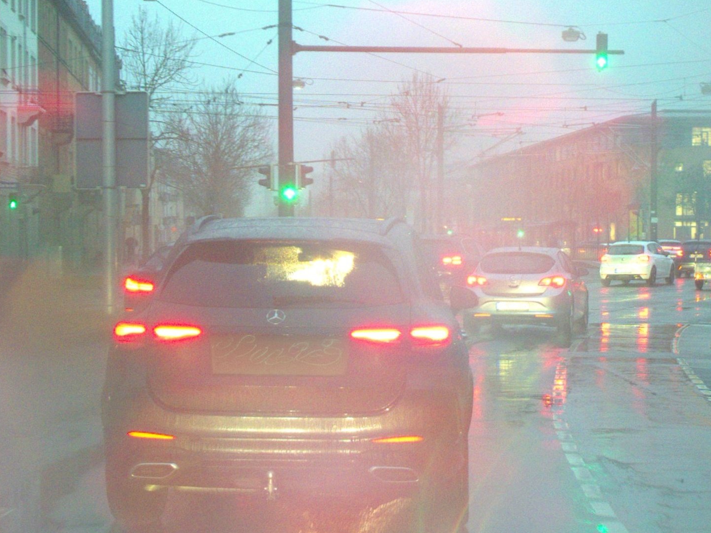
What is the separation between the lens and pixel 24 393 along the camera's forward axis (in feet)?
25.3

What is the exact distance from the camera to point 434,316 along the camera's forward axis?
770 centimetres

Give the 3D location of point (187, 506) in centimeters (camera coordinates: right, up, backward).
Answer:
(-76, -108, -765)

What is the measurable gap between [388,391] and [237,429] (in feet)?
2.31

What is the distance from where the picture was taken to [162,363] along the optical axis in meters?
7.77

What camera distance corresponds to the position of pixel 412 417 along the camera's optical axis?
7.65 metres

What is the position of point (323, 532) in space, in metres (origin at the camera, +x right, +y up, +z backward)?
(-0.15, -1.19, -7.63)

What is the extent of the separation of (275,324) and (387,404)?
62cm

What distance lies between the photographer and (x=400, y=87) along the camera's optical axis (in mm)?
7637

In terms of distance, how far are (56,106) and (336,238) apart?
72261 mm

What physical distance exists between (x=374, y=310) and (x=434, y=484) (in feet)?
2.71

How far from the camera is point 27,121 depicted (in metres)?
75.8

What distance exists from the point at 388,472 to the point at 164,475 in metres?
1.01

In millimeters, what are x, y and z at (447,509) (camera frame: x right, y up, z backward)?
(413, -1082, -7592)

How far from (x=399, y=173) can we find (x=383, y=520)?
156 centimetres

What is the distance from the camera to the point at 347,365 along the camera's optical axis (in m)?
7.71

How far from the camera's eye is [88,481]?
7688mm

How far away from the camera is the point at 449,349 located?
7821 mm
